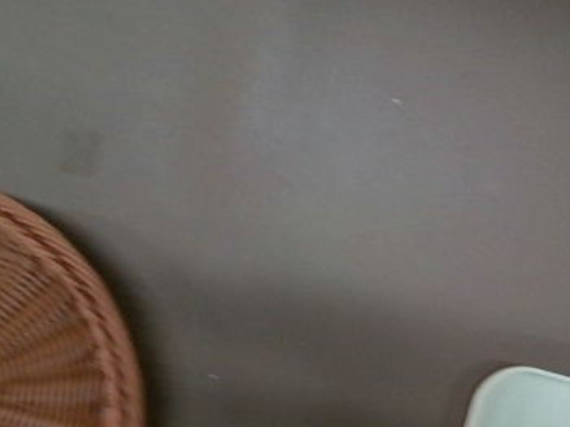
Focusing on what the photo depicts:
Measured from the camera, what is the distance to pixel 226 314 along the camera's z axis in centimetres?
43.4

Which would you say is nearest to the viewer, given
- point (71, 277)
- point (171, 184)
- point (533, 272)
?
point (71, 277)

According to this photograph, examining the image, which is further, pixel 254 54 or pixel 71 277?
pixel 254 54

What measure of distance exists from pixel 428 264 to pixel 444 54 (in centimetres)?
14.1

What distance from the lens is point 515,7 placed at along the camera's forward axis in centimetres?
41.6

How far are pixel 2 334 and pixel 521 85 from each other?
1.259 feet

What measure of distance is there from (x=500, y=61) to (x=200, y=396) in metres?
0.304

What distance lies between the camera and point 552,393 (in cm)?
40.5

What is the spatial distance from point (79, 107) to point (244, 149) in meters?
0.116

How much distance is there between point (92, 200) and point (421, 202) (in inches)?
8.78

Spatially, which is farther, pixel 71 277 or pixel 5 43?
pixel 5 43

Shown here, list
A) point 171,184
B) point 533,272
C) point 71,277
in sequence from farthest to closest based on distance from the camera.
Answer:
point 171,184 → point 533,272 → point 71,277

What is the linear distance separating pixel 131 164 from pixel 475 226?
9.29 inches

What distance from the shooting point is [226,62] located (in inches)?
17.20

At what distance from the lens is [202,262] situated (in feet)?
1.433

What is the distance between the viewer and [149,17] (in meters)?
0.443

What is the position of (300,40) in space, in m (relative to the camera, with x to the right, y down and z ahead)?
(0.011, -0.116, 0.432)

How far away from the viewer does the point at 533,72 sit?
41.4cm

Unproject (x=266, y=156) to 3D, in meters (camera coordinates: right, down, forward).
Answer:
(-0.012, -0.038, 0.433)

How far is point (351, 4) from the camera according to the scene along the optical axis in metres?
0.428

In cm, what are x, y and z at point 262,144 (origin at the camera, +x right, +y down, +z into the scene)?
(-1.4, -4.6, 43.4)

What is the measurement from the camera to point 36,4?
452mm
